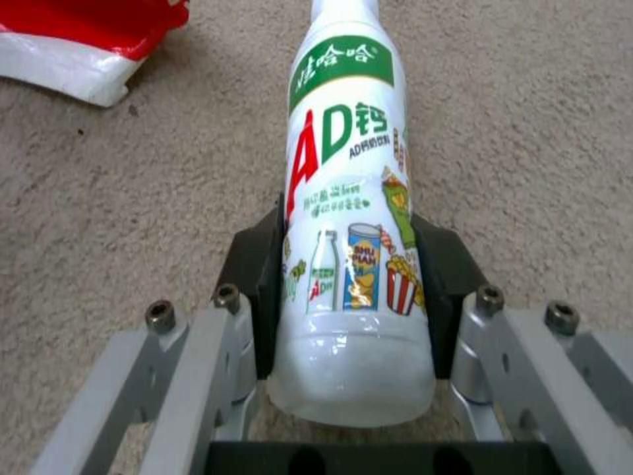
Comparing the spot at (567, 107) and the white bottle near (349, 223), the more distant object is the spot at (567, 107).
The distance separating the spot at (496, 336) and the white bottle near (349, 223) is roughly 43 mm.
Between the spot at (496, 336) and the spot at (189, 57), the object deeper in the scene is the spot at (189, 57).
